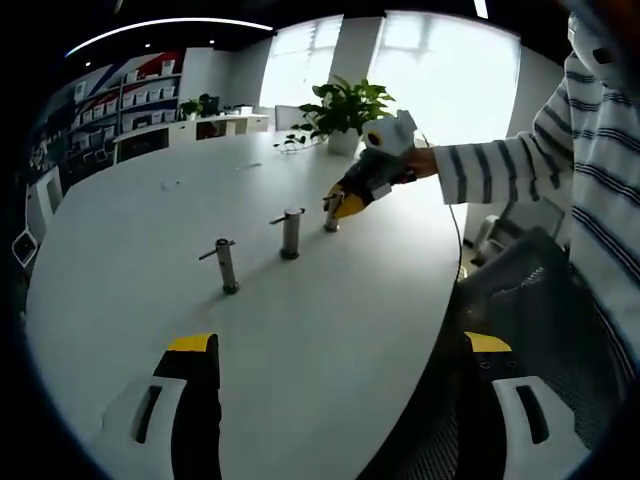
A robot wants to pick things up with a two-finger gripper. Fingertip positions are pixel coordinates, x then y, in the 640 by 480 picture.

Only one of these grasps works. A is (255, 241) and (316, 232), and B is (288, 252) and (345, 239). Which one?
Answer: A

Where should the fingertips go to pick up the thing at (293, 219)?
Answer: [[270, 225], [308, 244]]

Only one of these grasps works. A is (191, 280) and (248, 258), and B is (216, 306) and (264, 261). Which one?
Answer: A

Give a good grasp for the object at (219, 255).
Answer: [[196, 276], [243, 261]]

